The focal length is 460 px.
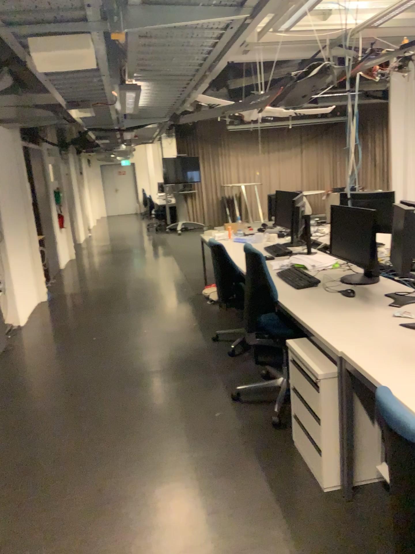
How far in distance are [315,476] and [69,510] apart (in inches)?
47.1

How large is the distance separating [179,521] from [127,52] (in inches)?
88.7

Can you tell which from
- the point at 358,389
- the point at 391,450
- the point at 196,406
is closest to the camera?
the point at 391,450

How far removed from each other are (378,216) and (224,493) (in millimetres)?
1738

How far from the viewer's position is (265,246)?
447 centimetres

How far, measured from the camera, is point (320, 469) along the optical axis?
7.32 feet

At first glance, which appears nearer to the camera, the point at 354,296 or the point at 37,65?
the point at 37,65

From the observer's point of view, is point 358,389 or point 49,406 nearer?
point 358,389

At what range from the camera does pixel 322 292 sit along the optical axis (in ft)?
9.44

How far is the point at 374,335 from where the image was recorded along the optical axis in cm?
213

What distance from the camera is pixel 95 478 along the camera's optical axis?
7.89 ft

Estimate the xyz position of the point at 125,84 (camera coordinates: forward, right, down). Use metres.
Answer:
(3.08, -0.54, -1.24)

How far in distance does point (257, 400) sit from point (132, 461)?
893 millimetres

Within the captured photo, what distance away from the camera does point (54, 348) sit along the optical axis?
431cm

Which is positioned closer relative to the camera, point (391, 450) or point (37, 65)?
point (391, 450)

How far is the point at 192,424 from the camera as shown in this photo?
112 inches

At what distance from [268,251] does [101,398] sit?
6.40 ft

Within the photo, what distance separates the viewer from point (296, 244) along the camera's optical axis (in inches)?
177

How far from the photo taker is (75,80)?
276 centimetres

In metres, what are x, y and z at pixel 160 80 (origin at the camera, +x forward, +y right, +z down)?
(3.19, -0.32, -1.32)

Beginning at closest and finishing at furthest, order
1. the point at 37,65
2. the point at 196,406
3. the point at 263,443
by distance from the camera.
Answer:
the point at 37,65
the point at 263,443
the point at 196,406

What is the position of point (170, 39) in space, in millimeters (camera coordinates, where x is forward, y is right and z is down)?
(2213, -172, -1110)

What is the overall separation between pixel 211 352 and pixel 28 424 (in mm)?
1559
